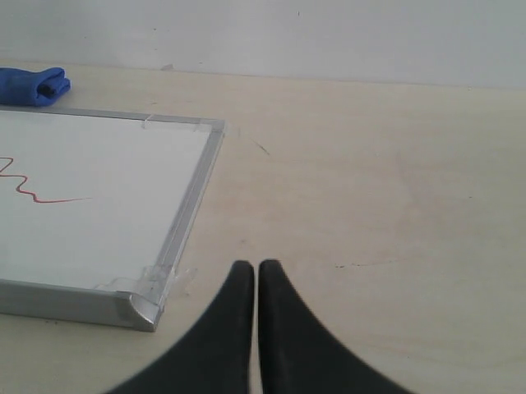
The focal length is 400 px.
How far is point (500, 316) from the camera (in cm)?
30.3
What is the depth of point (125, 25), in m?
0.64
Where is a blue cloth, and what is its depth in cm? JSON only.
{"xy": [22, 88], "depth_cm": 54.1}
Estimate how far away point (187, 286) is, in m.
0.32
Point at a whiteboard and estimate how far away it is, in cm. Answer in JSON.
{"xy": [101, 190], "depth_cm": 41.7}
